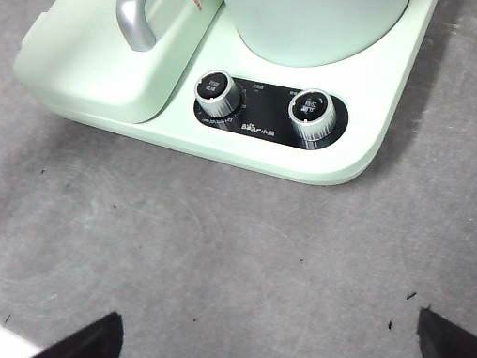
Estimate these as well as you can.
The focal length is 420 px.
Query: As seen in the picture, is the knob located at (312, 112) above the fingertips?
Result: yes
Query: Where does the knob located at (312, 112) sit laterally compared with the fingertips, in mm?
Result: right 31
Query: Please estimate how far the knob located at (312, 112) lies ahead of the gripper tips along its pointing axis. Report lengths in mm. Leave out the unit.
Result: 211
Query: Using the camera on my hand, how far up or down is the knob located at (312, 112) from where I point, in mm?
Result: up 36
